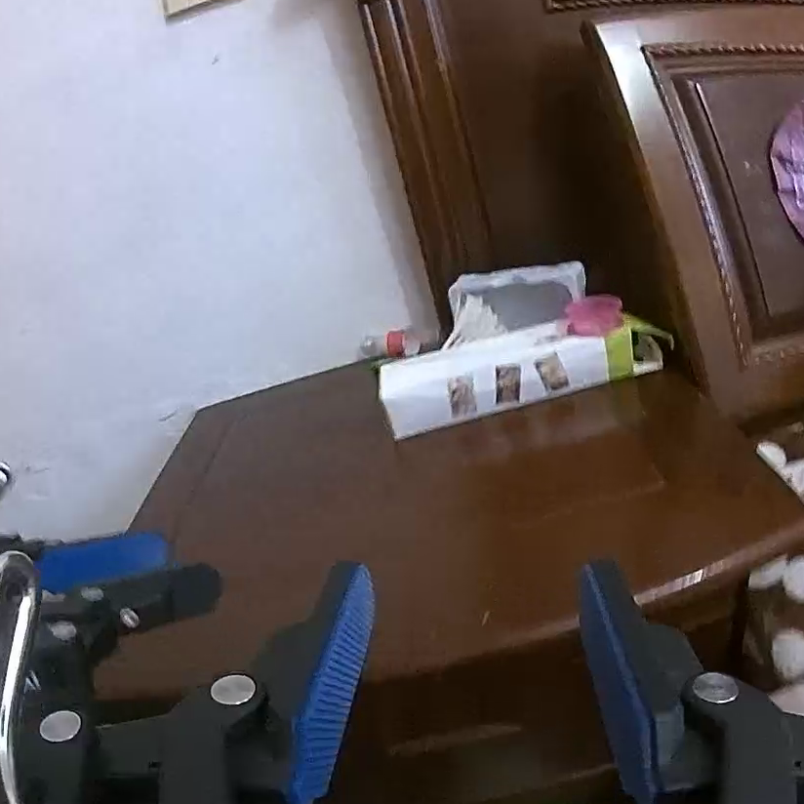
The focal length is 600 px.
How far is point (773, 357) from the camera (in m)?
0.421
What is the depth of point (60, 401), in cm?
58.3
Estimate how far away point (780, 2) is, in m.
0.453
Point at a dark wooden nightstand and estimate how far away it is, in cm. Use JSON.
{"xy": [475, 529], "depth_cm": 33.3}
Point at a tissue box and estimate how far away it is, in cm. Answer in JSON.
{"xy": [529, 366], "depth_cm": 42.9}
